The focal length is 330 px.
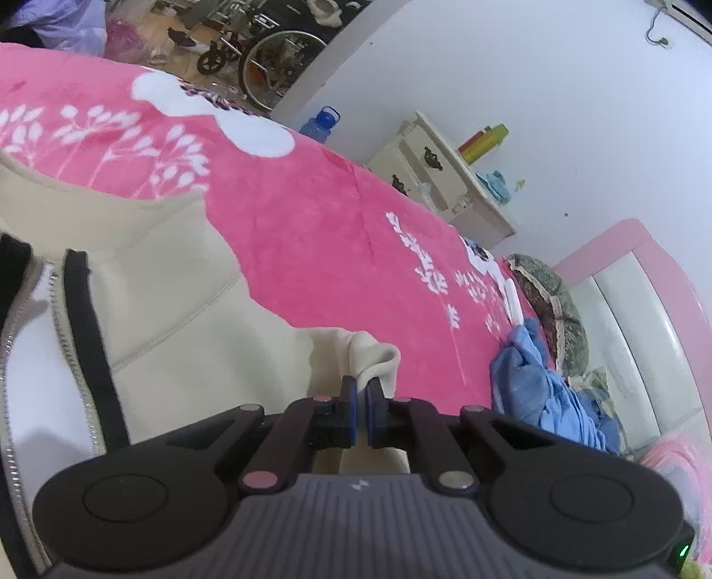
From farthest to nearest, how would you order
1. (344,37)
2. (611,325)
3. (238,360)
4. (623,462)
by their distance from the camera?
1. (344,37)
2. (611,325)
3. (238,360)
4. (623,462)

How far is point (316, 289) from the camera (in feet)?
0.834

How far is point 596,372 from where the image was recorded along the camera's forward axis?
0.849 m

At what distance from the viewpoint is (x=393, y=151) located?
4.220 ft

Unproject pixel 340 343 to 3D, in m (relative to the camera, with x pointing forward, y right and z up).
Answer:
(0.166, -0.011, -0.020)

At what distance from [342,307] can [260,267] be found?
3.00 inches

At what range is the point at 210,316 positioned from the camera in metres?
0.153

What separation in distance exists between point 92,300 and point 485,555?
16.5 centimetres

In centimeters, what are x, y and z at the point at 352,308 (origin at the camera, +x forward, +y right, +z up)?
(27.5, -0.9, -0.4)

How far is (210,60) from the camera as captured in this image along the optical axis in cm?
118.9

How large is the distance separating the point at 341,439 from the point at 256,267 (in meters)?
0.155

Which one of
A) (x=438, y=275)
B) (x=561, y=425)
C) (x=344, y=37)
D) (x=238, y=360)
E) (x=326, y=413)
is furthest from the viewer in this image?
(x=344, y=37)

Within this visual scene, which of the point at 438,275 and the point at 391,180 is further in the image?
the point at 391,180

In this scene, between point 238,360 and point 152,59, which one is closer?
point 238,360

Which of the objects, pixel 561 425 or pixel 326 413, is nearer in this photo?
pixel 326 413

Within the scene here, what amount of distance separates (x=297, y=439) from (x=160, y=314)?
103mm

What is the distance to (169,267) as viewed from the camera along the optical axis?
0.142 metres

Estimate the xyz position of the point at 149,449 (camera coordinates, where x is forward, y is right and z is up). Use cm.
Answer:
(6.1, -5.0, -3.4)

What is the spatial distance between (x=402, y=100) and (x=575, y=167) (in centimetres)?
74.1

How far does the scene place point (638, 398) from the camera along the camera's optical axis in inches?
29.13

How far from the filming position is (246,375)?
0.156 m

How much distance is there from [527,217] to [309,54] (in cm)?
118.9

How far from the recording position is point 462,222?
1.108 m
